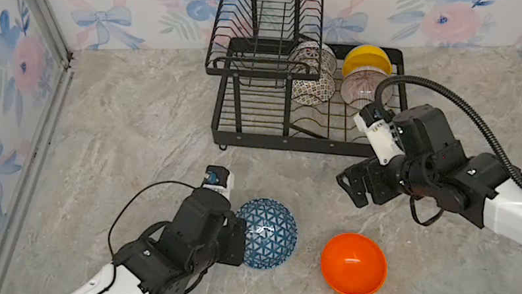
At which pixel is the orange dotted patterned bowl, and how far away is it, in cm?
(321, 90), 112.2 cm
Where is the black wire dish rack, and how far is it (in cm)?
(279, 87), 90.3 cm
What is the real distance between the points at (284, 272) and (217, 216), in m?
0.305
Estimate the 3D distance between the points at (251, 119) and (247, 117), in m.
0.012
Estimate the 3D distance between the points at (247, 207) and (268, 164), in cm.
20.1
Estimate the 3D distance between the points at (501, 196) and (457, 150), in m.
0.099
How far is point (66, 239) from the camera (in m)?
0.926
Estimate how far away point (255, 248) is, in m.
0.851
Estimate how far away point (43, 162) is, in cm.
105.3
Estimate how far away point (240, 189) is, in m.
1.001
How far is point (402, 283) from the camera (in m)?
0.877
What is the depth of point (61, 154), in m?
1.048
